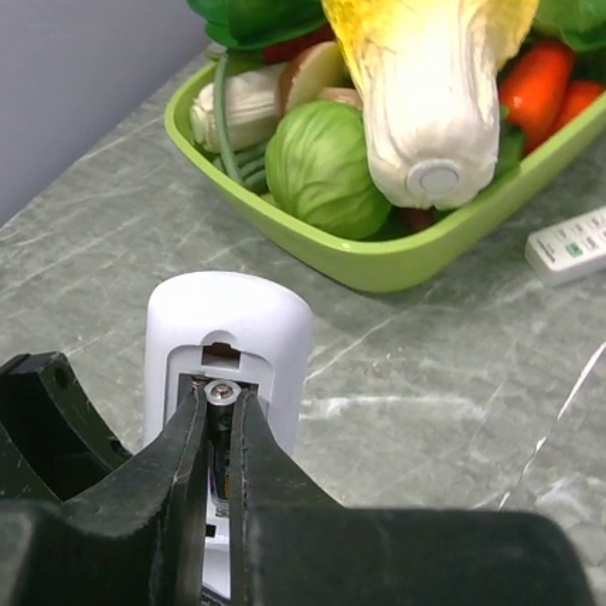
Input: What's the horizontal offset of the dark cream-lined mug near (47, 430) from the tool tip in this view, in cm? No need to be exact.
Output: I can't see the dark cream-lined mug here.
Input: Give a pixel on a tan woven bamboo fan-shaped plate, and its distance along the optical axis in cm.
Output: There isn't a tan woven bamboo fan-shaped plate in this view.
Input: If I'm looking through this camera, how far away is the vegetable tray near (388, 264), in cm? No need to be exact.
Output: Around 34 centimetres.
